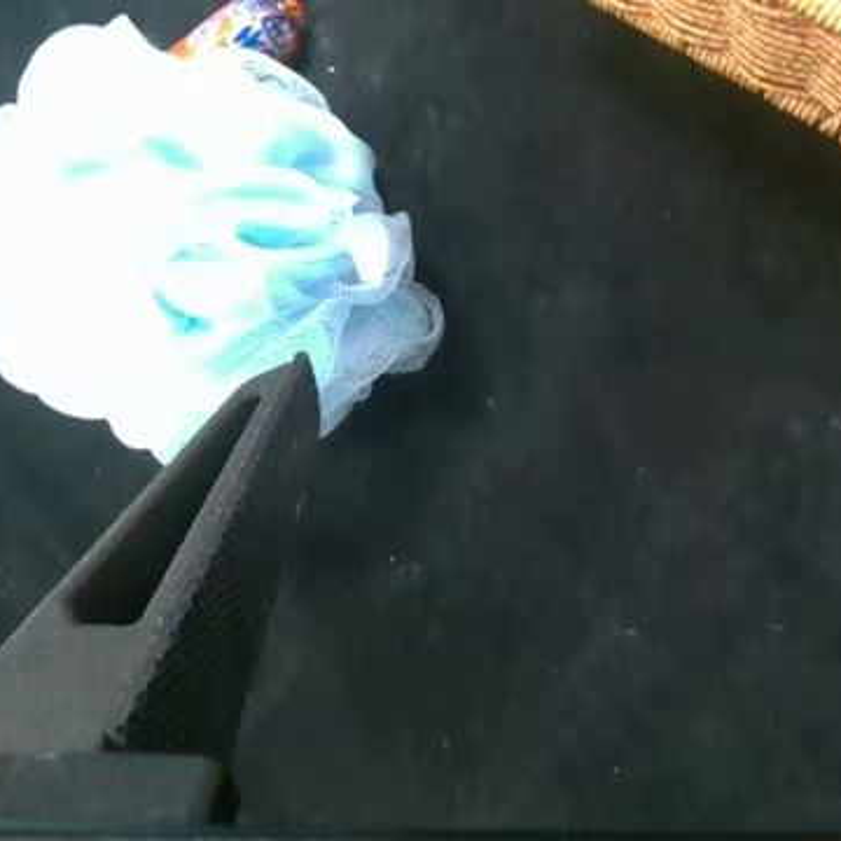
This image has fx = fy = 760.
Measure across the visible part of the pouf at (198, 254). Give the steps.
Physical size ≈ 12.6 cm
Edges: (112, 428), (291, 71)
Size in the image = √((291 − 112)² + (428 − 71)²) = 399 px
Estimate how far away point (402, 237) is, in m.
0.248
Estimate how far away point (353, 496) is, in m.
0.297
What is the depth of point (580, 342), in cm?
27.6
